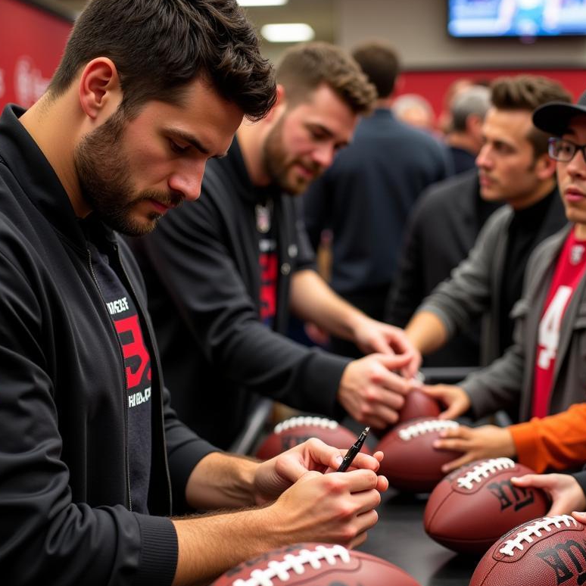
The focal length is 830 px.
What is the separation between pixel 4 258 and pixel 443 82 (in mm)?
9327

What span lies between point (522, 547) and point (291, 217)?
6.01 ft

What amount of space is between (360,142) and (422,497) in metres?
2.67

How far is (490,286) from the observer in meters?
2.99

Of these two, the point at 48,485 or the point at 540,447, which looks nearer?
the point at 48,485

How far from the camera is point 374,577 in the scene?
1086 mm

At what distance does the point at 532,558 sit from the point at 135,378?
2.50 ft

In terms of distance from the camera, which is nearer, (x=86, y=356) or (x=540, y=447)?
(x=86, y=356)

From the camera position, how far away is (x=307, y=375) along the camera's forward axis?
2197 millimetres

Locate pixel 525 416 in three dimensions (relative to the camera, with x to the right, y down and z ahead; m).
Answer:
(0.68, 0.36, 2.42)

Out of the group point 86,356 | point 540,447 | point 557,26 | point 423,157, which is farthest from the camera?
point 557,26

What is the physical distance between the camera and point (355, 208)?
14.4 feet

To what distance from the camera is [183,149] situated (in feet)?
4.78

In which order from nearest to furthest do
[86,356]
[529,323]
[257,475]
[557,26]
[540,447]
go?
[86,356]
[257,475]
[540,447]
[529,323]
[557,26]

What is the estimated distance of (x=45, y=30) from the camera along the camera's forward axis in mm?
4199

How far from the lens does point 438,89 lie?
998 cm

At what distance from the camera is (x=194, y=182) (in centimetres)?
150

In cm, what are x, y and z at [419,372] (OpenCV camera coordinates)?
(39, 25, 259)

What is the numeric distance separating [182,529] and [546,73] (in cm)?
930

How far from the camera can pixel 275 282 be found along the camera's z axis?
2.84 meters

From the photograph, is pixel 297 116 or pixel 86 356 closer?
pixel 86 356

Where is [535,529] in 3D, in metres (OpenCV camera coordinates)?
(0.40, 0.39, 1.34)

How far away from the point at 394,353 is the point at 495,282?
1.87 ft
